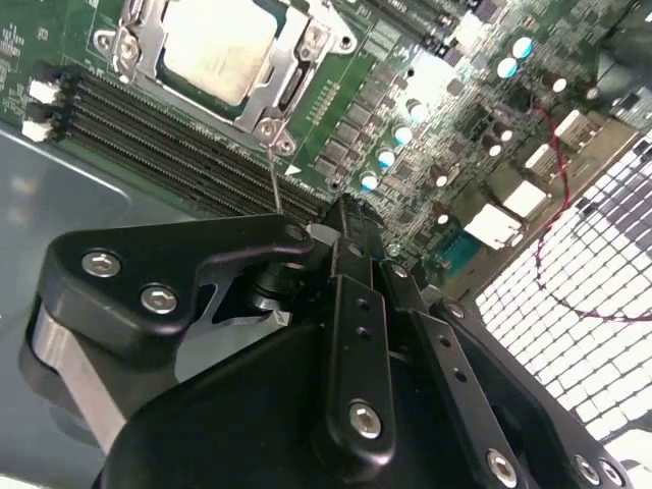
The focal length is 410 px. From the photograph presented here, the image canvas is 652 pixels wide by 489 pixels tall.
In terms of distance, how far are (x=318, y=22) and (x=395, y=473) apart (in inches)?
6.65

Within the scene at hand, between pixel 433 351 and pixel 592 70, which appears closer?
pixel 433 351

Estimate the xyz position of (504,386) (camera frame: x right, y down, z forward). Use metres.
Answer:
(0.044, 0.035, 0.097)

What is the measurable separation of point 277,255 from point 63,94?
0.15 metres

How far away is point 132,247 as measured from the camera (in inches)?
3.02

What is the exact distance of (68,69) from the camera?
0.590 ft

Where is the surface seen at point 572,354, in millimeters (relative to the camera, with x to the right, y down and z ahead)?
(88, 40, 142)

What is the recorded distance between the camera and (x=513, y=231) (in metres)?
0.19

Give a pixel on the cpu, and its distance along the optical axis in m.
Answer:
(219, 46), 0.173 m

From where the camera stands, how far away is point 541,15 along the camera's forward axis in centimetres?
16.9

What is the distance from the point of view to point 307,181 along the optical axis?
213mm

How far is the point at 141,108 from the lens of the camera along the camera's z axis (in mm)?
195

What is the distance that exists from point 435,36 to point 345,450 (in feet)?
0.55

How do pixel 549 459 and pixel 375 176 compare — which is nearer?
pixel 549 459

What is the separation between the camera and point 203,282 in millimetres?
85

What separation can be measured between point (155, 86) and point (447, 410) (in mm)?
185

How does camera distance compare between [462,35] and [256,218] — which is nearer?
[256,218]

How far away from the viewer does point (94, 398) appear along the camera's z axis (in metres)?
0.07
